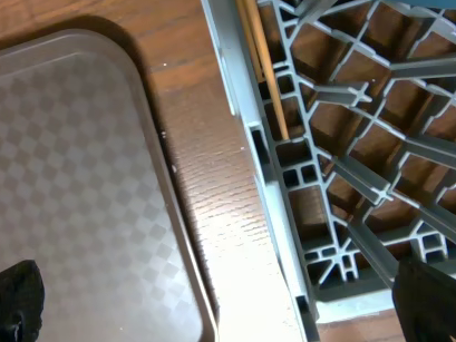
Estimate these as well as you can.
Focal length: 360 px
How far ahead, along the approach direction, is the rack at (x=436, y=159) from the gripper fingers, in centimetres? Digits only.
14.2
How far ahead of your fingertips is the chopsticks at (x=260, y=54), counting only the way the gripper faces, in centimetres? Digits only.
17.5
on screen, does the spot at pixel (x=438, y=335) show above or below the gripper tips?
below
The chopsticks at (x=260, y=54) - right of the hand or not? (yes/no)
yes
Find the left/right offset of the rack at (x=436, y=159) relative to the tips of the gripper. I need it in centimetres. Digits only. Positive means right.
+14.7
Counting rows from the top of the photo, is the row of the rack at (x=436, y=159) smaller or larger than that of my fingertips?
smaller
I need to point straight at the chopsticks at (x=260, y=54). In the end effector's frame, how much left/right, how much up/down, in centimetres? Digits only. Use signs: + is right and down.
+3.2, -3.4
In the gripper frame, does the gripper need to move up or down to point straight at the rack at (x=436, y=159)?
down
